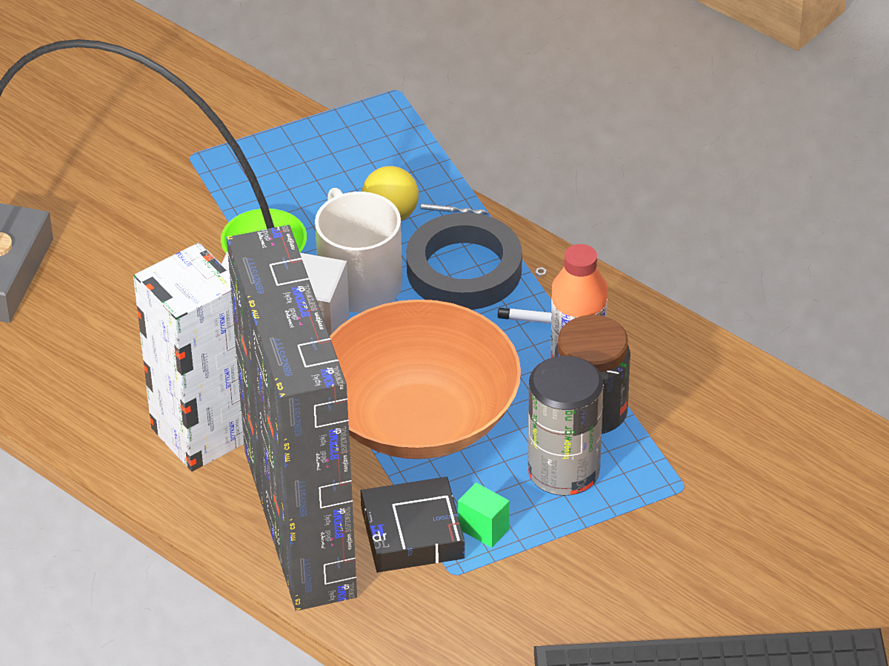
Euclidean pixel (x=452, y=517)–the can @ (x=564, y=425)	0.13 m
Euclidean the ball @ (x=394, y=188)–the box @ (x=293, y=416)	0.53 m
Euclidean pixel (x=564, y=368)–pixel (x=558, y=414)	0.05 m
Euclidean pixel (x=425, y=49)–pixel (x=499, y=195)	0.33 m
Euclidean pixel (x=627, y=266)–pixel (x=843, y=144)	0.39 m
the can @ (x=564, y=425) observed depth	2.66 m
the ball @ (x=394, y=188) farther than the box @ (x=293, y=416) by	0.48 m
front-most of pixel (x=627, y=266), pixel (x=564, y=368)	pixel (x=564, y=368)
